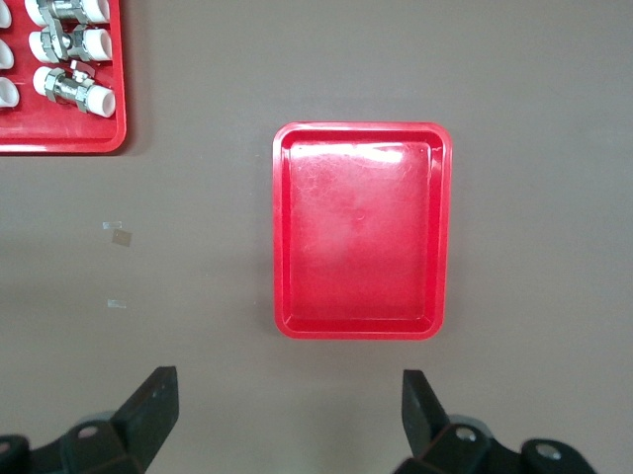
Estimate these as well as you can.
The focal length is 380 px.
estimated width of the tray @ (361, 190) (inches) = 10
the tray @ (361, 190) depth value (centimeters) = 60
